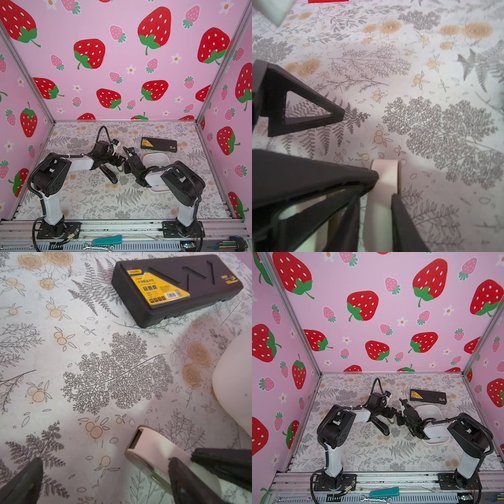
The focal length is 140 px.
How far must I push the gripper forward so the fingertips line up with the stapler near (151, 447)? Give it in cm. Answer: 1.3
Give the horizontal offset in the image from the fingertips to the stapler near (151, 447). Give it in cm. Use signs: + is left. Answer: -3.4
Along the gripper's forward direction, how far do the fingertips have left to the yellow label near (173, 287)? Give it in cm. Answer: 17.2
